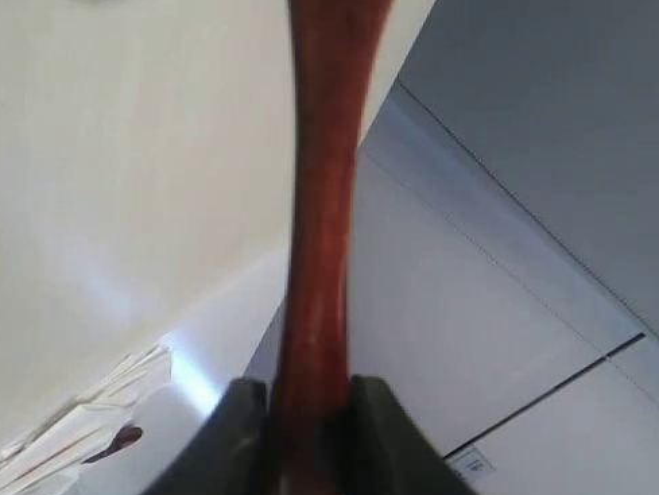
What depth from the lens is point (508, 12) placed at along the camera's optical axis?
78.9cm

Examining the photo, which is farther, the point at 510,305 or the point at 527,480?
the point at 527,480

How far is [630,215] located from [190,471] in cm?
85.8

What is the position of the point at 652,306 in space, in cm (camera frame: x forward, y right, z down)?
(90.6, 43.1, 7.9)

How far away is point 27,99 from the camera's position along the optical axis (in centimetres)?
26.6

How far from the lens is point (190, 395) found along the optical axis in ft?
2.905

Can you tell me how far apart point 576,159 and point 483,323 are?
0.377 meters

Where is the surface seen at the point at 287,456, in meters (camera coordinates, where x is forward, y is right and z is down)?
(0.108, -0.007, 0.034)

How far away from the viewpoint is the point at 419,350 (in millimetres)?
1280

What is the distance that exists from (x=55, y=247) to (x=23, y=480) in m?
0.352

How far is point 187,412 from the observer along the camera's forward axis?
3.099ft

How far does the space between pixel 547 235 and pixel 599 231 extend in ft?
0.241

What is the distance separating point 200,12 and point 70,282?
0.628ft

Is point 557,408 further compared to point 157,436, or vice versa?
point 557,408

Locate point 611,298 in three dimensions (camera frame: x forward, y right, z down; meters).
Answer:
(0.941, 0.392, 0.071)

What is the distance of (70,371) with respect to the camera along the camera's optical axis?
511 millimetres

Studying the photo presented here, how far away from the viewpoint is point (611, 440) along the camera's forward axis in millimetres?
1104

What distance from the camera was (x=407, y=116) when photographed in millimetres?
980

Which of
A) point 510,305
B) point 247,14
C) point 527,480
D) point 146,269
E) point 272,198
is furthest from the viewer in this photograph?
point 527,480

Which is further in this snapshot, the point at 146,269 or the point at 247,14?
the point at 146,269

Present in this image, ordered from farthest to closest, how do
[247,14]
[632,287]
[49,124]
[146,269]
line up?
[632,287] > [146,269] > [247,14] > [49,124]

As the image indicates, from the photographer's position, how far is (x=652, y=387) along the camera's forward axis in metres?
0.994

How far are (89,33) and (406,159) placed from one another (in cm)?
79.3
